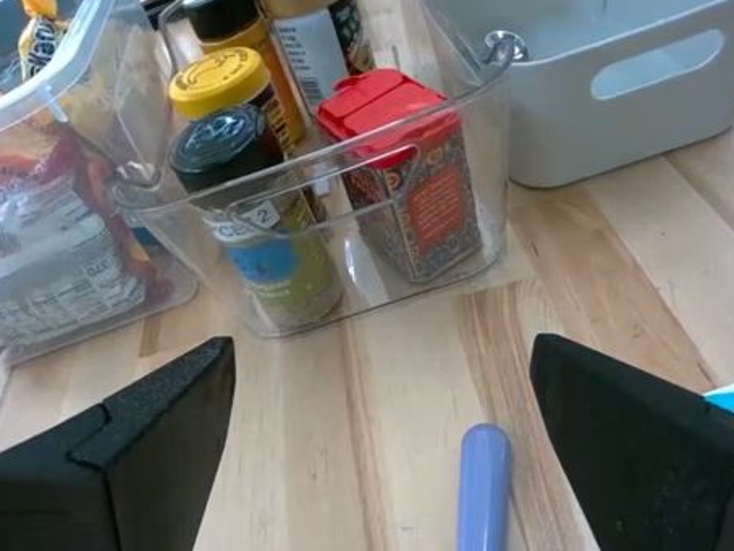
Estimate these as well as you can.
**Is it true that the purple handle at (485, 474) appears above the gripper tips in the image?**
No.

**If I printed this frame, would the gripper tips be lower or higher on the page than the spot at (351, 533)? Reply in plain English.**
The gripper tips are higher in the frame.

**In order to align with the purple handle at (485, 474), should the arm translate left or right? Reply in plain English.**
Relative to my fingers, the purple handle at (485, 474) is on my right.

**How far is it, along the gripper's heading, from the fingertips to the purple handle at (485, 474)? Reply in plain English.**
Ignoring sideways offset, the purple handle at (485, 474) is ahead of the fingertips along the gripper's axis by 2 in.

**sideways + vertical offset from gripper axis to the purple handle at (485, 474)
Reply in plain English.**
The alignment correction needed for the purple handle at (485, 474) in gripper coordinates is 2 in to the right and 3 in down.

